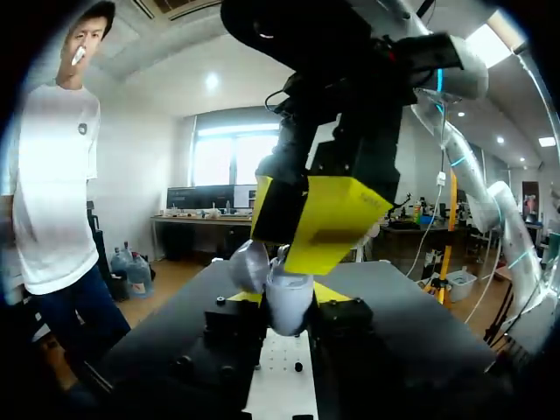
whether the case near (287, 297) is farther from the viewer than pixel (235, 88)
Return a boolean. false
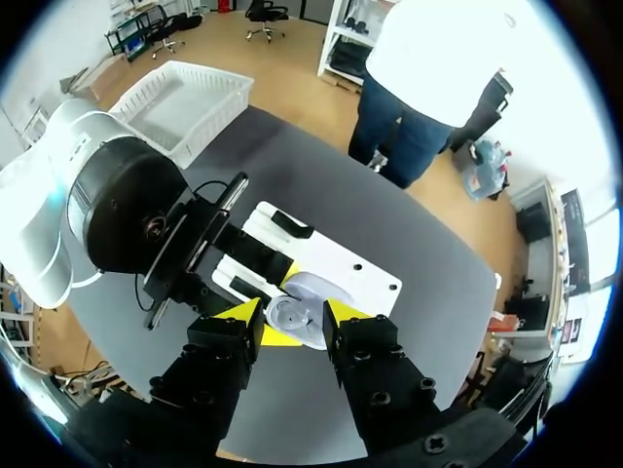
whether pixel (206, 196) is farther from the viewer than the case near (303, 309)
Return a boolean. true
